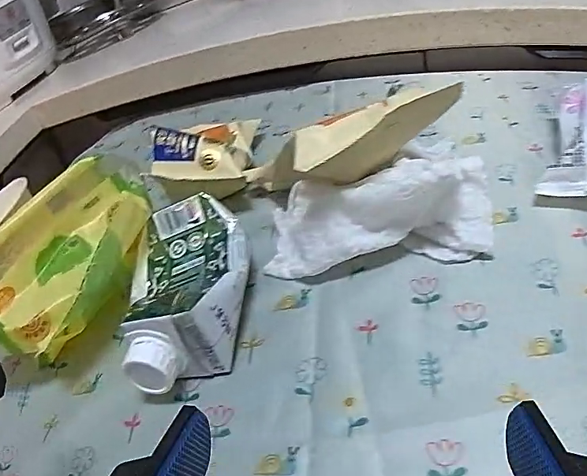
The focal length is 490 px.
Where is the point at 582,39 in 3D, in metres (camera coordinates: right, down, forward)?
(0.274, -0.206, 0.392)

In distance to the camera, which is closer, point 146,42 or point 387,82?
point 387,82

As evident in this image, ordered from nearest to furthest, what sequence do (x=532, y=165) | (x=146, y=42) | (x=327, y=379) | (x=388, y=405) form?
(x=388, y=405) < (x=327, y=379) < (x=532, y=165) < (x=146, y=42)

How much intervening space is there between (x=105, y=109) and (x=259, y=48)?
8.63 inches

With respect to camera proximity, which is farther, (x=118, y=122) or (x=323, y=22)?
(x=118, y=122)

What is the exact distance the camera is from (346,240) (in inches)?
10.31

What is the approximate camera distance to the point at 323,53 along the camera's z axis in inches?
18.66

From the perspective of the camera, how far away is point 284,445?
0.668ft

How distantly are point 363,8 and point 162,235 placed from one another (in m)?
0.333

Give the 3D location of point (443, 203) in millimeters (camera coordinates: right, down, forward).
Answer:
(80, -19, 255)

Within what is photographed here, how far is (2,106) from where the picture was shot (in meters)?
0.648

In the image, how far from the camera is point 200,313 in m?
0.225

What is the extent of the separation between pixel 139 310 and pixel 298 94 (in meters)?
0.327

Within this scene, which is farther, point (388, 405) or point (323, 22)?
point (323, 22)

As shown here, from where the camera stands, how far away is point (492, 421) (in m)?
0.182

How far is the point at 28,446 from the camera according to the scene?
0.243m

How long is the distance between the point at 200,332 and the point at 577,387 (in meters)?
0.175

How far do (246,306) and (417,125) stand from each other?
142 millimetres

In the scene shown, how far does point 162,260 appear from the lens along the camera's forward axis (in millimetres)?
302

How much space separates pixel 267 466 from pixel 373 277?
0.391 ft

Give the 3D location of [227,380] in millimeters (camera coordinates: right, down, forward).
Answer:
(-35, 72, 241)

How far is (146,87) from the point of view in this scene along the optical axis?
1.768ft

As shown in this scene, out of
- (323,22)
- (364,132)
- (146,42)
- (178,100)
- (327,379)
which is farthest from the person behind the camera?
(146,42)
